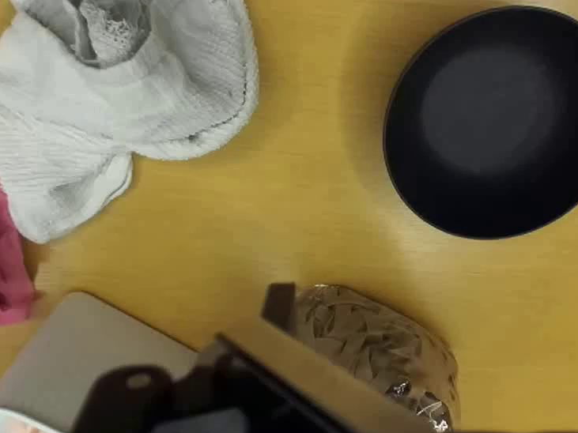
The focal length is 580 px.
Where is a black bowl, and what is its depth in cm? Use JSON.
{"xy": [508, 100], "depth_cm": 45.7}
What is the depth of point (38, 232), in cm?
47.3
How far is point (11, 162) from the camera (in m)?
0.44
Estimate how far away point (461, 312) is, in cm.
56.2
